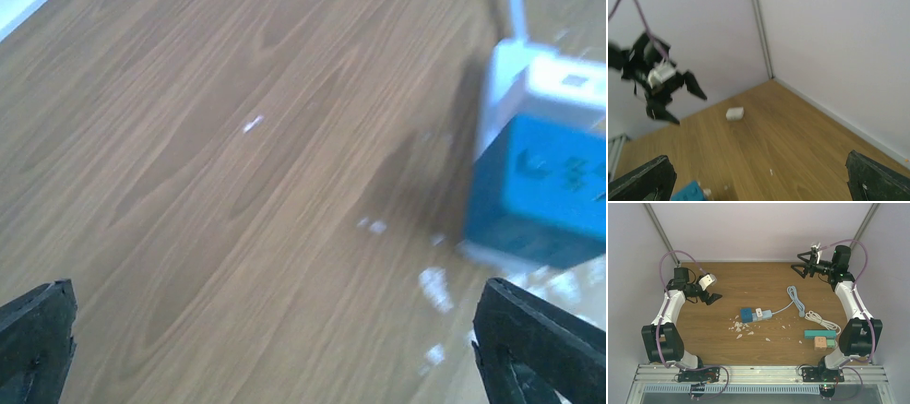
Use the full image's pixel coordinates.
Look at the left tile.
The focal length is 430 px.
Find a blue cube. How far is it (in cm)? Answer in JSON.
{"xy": [549, 189], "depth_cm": 20.9}
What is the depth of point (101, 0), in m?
0.421
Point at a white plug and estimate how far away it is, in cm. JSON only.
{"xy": [532, 86], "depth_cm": 24.9}
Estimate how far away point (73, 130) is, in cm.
34.9
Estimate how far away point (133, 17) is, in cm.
40.7
